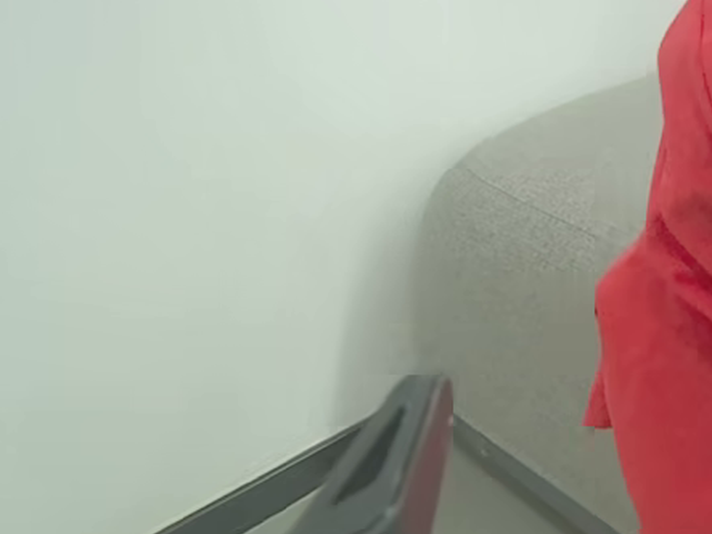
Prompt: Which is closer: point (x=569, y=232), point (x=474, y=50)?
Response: point (x=569, y=232)

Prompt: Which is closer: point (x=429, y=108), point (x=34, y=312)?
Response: point (x=34, y=312)

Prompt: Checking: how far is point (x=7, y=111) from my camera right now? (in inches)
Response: 21.3

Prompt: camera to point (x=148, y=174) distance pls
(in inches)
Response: 23.4

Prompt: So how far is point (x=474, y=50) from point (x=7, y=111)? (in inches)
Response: 13.8

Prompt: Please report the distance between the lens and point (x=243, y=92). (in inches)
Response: 24.0

